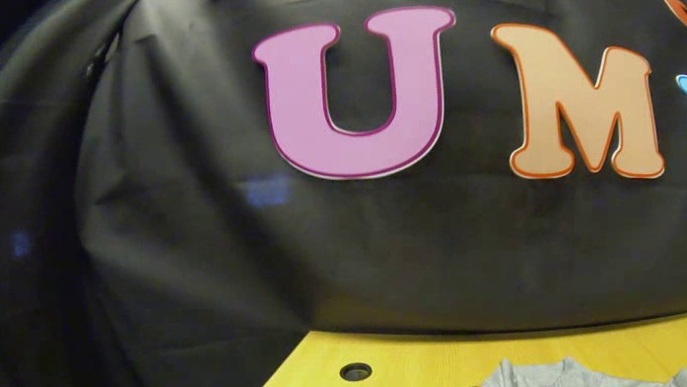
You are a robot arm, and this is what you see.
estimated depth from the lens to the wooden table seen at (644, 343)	12.8 inches
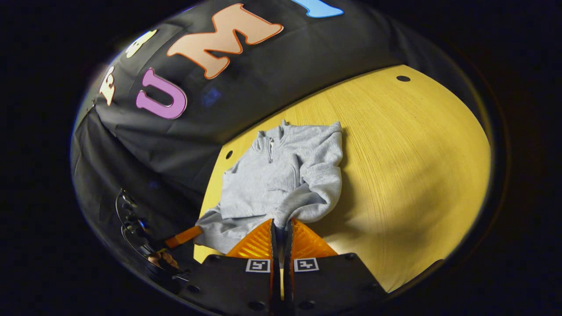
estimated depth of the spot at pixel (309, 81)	17.9 inches
